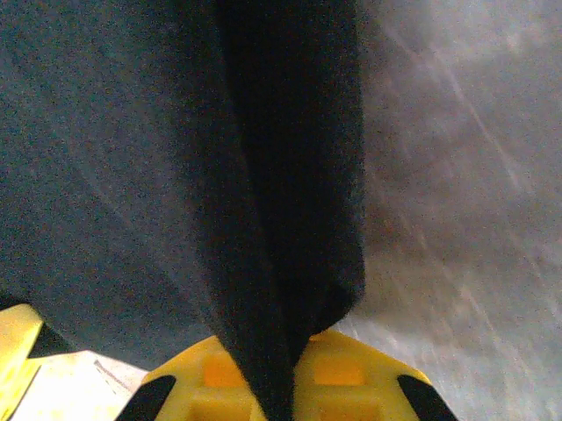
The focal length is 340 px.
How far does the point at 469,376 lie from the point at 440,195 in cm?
4.9

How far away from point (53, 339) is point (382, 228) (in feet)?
0.695

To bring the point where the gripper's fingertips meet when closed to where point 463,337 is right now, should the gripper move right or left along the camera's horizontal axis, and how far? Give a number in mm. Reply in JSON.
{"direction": "right", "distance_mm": 40}

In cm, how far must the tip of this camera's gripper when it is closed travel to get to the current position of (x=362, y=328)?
2.2

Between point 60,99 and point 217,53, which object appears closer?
point 217,53

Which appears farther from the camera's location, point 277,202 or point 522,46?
point 277,202

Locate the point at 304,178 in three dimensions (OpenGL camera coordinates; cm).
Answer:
(0.4, 0.6, -7.0)

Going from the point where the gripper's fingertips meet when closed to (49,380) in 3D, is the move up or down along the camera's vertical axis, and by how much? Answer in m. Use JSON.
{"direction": "down", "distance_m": 0.245}

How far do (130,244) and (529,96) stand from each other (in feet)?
0.417

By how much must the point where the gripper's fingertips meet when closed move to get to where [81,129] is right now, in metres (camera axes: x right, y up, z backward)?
(-0.063, 0.059, -0.011)

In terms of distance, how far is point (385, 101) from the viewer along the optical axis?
0.202ft

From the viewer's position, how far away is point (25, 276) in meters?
0.178

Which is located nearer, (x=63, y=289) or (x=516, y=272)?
(x=516, y=272)

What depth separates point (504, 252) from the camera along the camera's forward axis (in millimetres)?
62

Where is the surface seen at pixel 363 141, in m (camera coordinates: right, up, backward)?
(0.016, 0.013, -0.068)

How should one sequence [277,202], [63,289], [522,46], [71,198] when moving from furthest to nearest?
1. [63,289]
2. [71,198]
3. [277,202]
4. [522,46]

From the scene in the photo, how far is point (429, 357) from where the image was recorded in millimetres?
87

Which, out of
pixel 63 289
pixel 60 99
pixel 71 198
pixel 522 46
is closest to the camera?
pixel 522 46

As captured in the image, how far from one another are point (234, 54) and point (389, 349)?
0.276 ft

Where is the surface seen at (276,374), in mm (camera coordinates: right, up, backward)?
(-2, -30, -61)

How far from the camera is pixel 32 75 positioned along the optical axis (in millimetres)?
107

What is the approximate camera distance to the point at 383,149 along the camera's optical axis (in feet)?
0.218

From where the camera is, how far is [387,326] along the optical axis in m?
0.091

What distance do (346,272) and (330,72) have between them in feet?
0.142

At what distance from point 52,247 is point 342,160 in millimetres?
151

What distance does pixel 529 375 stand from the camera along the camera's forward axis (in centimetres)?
7.2

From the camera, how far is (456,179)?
0.199 feet
